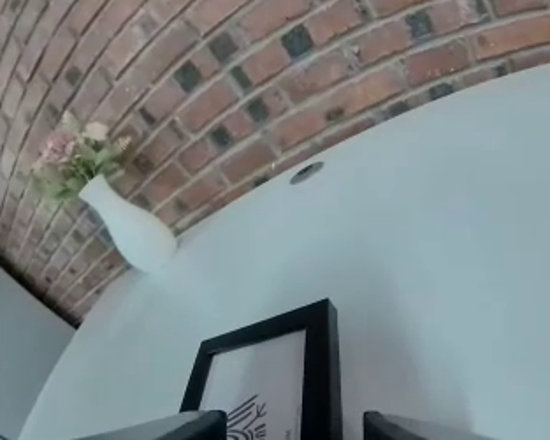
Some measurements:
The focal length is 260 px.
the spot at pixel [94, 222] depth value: 27.0 in
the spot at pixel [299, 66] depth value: 17.0 in
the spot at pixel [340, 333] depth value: 6.5 in
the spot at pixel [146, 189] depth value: 23.6 in
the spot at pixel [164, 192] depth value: 23.7 in
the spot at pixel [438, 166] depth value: 10.1 in
